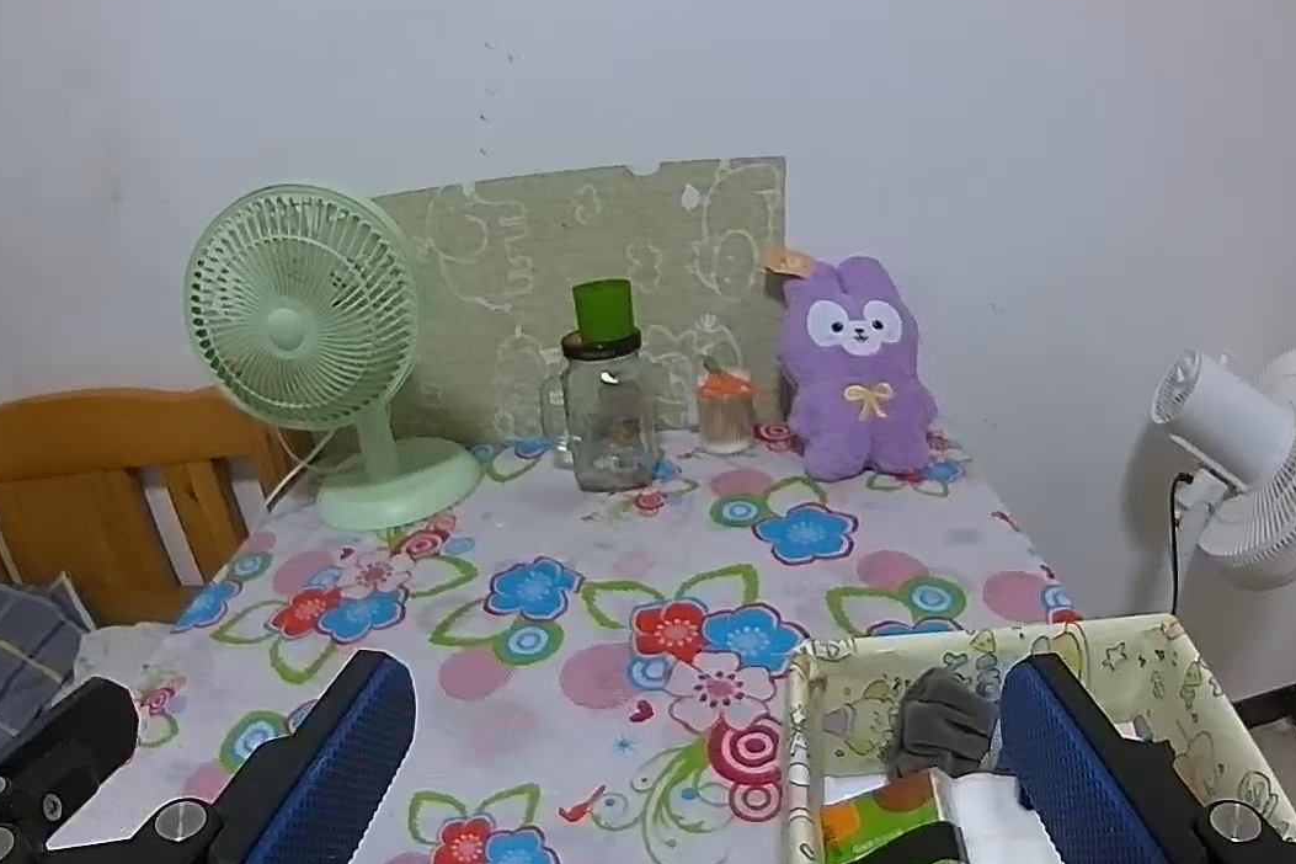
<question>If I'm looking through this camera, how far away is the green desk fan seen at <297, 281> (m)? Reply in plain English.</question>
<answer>Along the camera's viewing axis, the green desk fan seen at <297, 281> is 0.52 meters out.</answer>
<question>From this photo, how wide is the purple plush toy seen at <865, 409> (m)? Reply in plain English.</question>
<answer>The purple plush toy seen at <865, 409> measures 0.12 meters across.</answer>
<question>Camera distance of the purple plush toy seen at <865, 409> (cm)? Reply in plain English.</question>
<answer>The depth of the purple plush toy seen at <865, 409> is 67 centimeters.</answer>
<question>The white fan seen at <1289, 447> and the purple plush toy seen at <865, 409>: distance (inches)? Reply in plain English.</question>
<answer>The 3D distance between the white fan seen at <1289, 447> and the purple plush toy seen at <865, 409> comes to 19 inches.</answer>
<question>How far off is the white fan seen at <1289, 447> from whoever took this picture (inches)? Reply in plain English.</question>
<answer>From the lens, the white fan seen at <1289, 447> is about 25 inches away.</answer>
